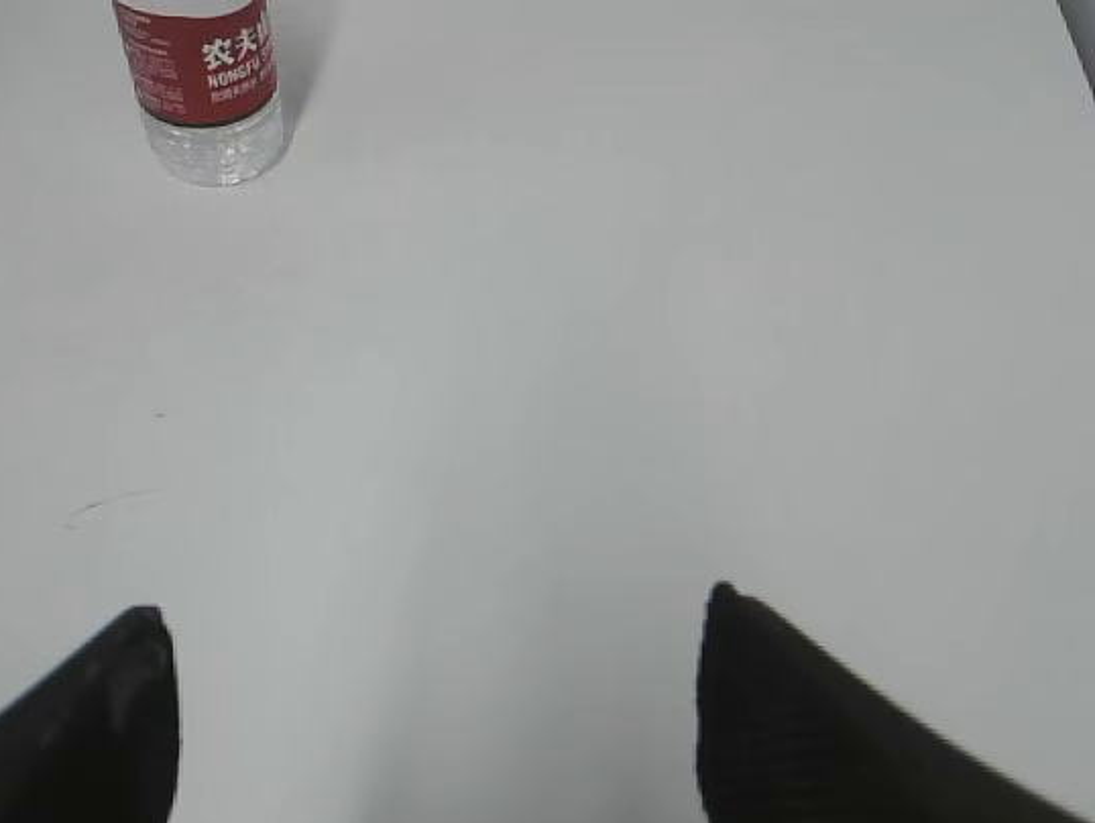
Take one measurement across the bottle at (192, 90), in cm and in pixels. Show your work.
Real size ≈ 6.0 cm
Edges: (138, 97), (275, 80)
Apparent size = √((275 - 138)² + (97 - 80)²) = 138 px
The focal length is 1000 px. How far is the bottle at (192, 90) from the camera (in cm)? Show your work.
Depth = focal length · real size / apparent size = 1000 · 6.0 / 138 = 43.5 cm
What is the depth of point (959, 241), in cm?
46.9
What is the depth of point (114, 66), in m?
0.52
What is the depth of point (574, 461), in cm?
39.0
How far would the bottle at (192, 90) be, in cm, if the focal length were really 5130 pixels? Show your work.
Depth = focal length · real size / apparent size = 5130 · 6.0 / 138 = 223.0 cm
